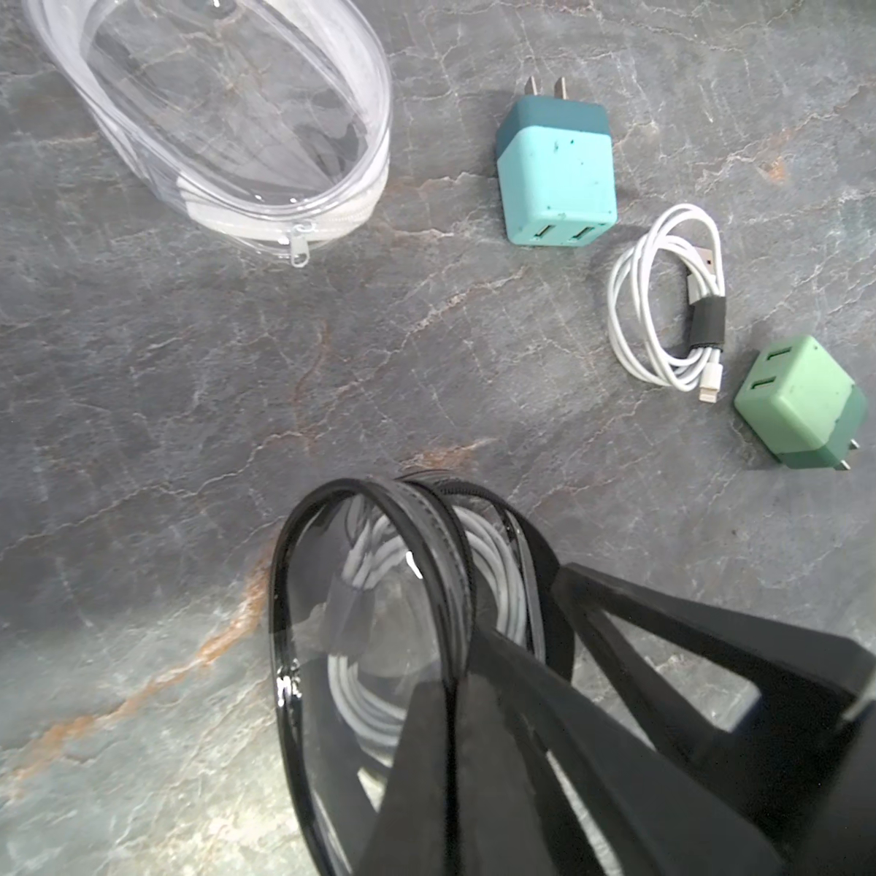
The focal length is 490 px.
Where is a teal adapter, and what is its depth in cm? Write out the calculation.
Position in the image: (555, 138)
Opposite edges: (497, 166), (611, 157)
Size in pixels = √((611 − 497)² + (166 − 157)²) = 114 px
Physical size ≈ 4.4 cm
Depth = focal length × physical size / size in pixels = 490 × 4.4 / 114 = 18.9 cm
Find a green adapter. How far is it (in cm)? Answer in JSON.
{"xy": [804, 406], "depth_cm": 21.8}
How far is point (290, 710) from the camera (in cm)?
15.2
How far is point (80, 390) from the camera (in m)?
0.153
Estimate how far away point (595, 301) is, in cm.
21.9
